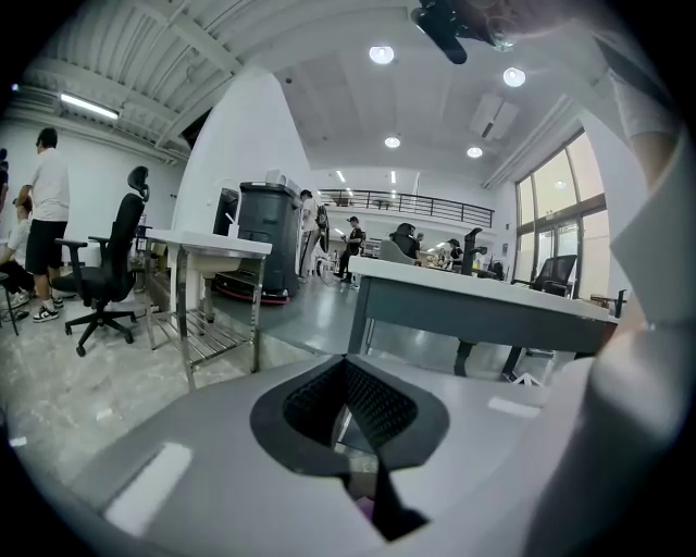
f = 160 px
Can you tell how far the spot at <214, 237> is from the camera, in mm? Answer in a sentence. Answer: From the lens, the spot at <214, 237> is about 522 mm away.
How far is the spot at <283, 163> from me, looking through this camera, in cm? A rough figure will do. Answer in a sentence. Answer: The spot at <283, 163> sits 267 cm from the camera.
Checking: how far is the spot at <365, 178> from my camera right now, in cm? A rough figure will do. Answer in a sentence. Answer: The spot at <365, 178> appears at a camera distance of 684 cm.
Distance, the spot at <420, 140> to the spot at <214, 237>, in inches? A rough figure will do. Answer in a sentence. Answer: Taking depth into account, the spot at <420, 140> and the spot at <214, 237> are 288 in apart.
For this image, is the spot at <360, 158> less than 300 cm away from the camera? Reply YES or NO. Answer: NO.
